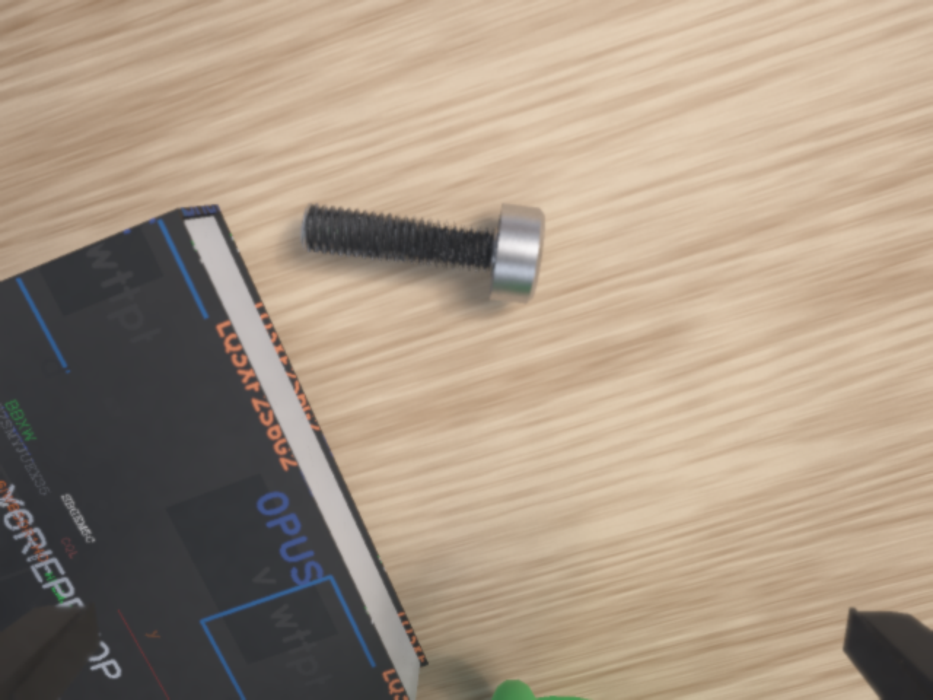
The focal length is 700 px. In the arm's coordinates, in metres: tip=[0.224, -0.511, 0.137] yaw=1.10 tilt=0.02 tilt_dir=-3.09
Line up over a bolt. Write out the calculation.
Bolt: at (419, 242)
Going straight down, the gripper lands at: (474, 405)
Error right in the picture ≈ -0.013 m
Error up in the picture ≈ 0.045 m
Picture right, in the arm's axes = (cos(yaw), sin(yaw)) = (cos(1.10), sin(1.10)) = (0.454, 0.891)
Picture up, in the arm's axes = (-sin(yaw), cos(yaw)) = (-0.891, 0.454)
Move = error right × picture right + error up × picture up = -0.013 × (0.454, 0.891) + 0.045 × (-0.891, 0.454) = (-0.046, 0.009) m
Target = tip + move = (0.224, -0.511) + (-0.046, 0.009) = (0.178, -0.502) m
Distance to move = √((-0.046)² + 0.009²) = 0.047 m
Already lined up (within 0.02 m)? 0.047 ≥ 0.02, so no
